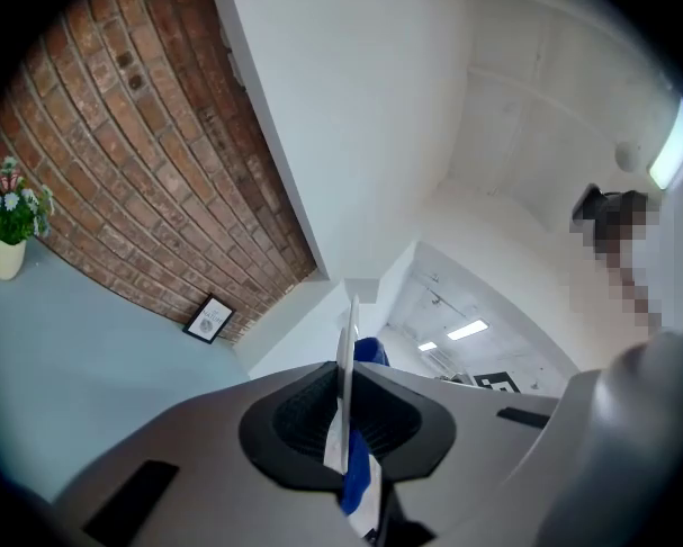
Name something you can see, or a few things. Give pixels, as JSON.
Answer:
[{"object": "blue cloth", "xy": [369, 350]}]

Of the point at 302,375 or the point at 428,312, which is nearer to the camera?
the point at 302,375

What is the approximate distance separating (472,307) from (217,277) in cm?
319.3

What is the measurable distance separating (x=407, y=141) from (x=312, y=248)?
2.554 ft

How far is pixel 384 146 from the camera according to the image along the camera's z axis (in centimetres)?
66.0

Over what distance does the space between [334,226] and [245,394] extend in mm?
735

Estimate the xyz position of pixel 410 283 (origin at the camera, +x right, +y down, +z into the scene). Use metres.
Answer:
(1.308, 0.179, 3.100)

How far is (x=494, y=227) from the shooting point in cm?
111.8

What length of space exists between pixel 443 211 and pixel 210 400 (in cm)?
161.1

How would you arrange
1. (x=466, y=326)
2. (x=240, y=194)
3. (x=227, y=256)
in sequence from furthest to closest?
1. (x=466, y=326)
2. (x=227, y=256)
3. (x=240, y=194)

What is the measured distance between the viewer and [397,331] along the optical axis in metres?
4.508

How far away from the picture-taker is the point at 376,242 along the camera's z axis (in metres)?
1.100

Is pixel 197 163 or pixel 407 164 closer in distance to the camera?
pixel 197 163

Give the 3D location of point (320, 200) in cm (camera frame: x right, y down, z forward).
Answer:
(-7.8, -26.8, 59.5)

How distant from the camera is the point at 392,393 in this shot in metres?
0.066

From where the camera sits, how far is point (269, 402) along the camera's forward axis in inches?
2.31

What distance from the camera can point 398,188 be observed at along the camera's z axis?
3.152 feet

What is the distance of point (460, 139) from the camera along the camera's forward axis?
1.125 meters
